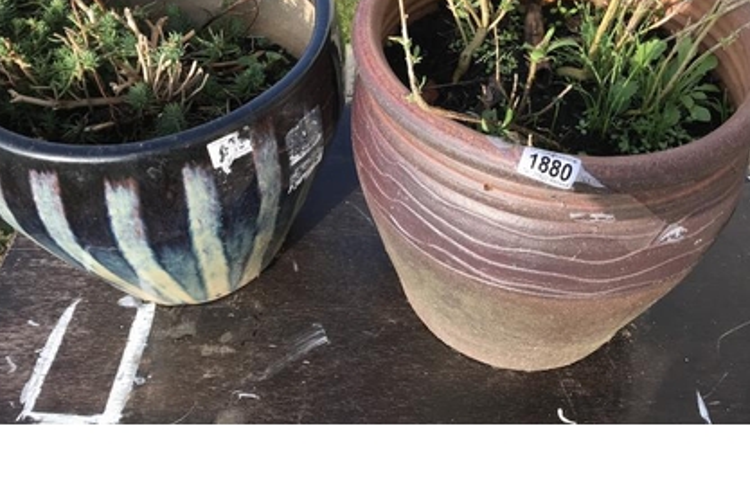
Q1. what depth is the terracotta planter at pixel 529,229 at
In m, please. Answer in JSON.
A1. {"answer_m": 1.08}

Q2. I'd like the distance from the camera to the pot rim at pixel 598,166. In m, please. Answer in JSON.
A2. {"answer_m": 1.04}

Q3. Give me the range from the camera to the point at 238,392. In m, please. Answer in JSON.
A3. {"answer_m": 1.28}

